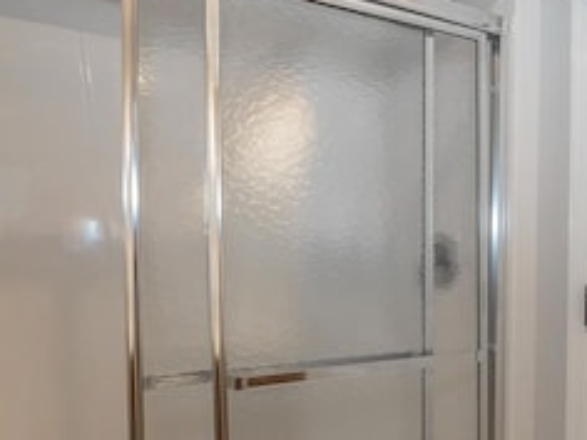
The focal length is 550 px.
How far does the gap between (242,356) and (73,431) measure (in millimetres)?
783

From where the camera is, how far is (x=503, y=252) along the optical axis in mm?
1367

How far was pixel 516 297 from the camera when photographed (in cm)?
134

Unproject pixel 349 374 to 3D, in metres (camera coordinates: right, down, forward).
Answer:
(0.15, 0.39, 1.32)

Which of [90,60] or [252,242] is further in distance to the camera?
[90,60]

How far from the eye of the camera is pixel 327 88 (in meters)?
1.37

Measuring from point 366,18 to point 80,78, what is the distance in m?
0.90

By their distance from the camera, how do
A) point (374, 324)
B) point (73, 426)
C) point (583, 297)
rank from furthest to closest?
point (73, 426) → point (374, 324) → point (583, 297)

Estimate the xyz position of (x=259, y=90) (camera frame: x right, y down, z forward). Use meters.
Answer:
(-0.05, -0.27, 1.31)

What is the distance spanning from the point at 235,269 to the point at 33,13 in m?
1.05

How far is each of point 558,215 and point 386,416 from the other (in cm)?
69

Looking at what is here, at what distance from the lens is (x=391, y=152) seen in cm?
140

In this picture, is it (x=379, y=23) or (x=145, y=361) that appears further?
(x=379, y=23)

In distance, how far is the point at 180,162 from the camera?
1265 millimetres

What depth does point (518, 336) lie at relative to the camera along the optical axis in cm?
133

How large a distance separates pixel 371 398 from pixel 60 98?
1.24m

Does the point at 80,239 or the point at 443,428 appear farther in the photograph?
the point at 80,239

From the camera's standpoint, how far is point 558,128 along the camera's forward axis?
1298 millimetres

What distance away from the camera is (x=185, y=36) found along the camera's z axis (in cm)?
128

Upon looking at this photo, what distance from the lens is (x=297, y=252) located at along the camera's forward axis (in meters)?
1.31

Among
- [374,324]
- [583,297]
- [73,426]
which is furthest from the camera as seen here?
[73,426]

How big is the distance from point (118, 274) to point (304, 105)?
84 cm

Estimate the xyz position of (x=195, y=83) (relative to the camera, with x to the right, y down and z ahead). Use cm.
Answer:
(-17, -27, 127)
